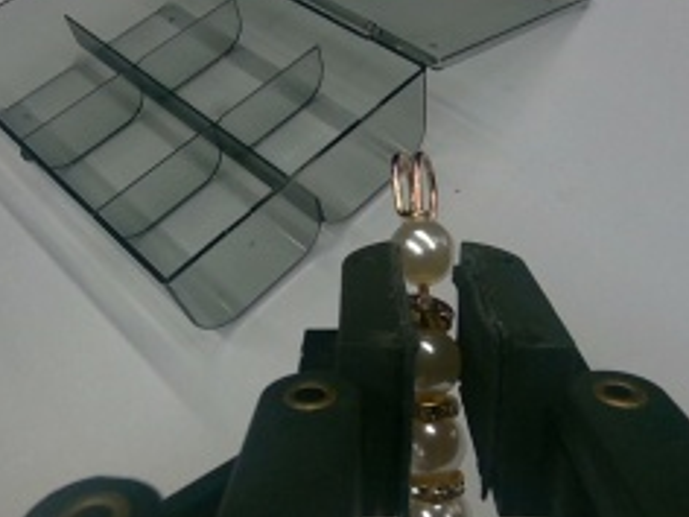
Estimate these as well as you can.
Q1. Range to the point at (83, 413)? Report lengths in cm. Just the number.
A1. 22.3

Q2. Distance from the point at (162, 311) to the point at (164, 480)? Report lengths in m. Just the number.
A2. 0.064

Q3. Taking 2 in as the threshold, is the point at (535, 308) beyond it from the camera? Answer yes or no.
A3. yes

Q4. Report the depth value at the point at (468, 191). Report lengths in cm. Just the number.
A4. 25.3

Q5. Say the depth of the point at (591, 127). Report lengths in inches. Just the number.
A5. 10.4

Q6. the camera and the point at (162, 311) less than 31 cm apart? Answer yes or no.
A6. yes

